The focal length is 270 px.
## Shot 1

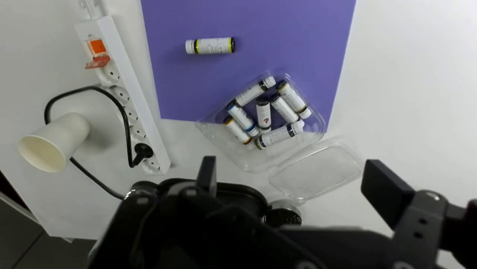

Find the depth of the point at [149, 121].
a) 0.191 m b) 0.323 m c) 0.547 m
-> c)
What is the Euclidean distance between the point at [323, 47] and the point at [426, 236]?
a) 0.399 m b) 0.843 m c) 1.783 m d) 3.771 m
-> a)
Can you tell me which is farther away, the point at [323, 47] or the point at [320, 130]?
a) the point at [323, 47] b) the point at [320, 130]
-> b)
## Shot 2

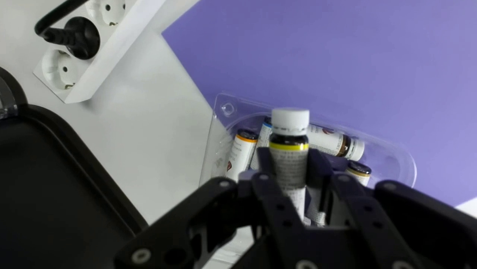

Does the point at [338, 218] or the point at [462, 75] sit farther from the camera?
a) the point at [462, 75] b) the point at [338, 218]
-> a)
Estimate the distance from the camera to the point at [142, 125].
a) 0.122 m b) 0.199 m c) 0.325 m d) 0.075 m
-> c)
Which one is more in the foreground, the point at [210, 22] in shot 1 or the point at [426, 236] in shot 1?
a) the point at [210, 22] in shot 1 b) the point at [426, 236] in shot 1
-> b)
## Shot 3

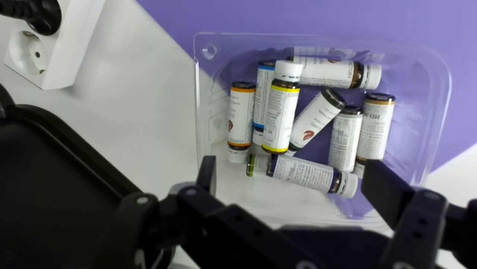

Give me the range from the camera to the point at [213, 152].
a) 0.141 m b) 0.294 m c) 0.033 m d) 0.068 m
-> b)
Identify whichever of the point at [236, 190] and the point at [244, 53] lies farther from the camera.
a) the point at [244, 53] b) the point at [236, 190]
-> b)
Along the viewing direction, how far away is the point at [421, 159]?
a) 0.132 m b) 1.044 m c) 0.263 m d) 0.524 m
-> c)
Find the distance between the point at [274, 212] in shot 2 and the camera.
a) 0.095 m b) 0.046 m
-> a)
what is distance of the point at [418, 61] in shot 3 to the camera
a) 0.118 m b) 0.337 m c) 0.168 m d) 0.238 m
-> d)
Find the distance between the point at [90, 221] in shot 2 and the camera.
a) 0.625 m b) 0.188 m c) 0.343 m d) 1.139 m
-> c)
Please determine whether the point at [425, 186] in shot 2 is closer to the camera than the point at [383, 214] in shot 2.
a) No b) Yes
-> a)
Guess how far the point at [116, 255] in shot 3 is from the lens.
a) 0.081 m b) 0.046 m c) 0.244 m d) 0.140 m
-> a)
